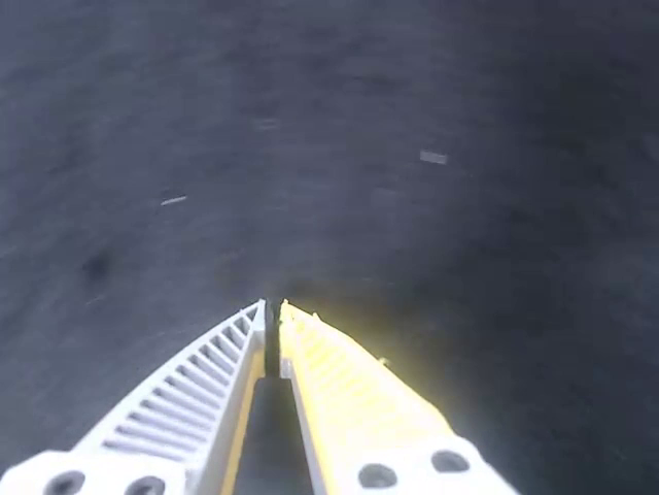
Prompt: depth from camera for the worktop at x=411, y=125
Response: It's about 0.143 m away.

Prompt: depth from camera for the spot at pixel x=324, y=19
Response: It's about 0.147 m away.

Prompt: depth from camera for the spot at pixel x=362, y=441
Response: It's about 0.079 m away.

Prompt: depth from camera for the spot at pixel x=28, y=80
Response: It's about 0.146 m away.

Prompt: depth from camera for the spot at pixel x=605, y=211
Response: It's about 0.140 m away.

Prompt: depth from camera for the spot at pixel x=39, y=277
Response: It's about 0.139 m away.

